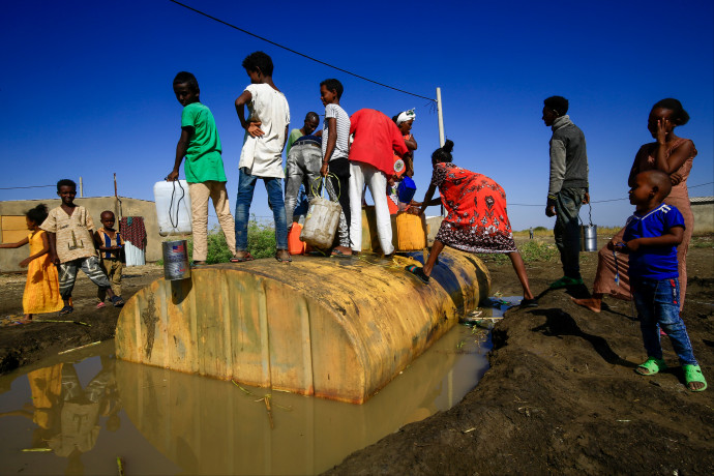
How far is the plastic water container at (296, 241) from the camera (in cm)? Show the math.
Edges: (296, 222), (296, 254)
Real span ≈ 38.9 cm
Span in the image = 254 - 222 = 32 px
Focal length ≈ 400 px
Depth = focal length × real span / span in the image = 400 × 38.9 / 32 = 486.2 cm
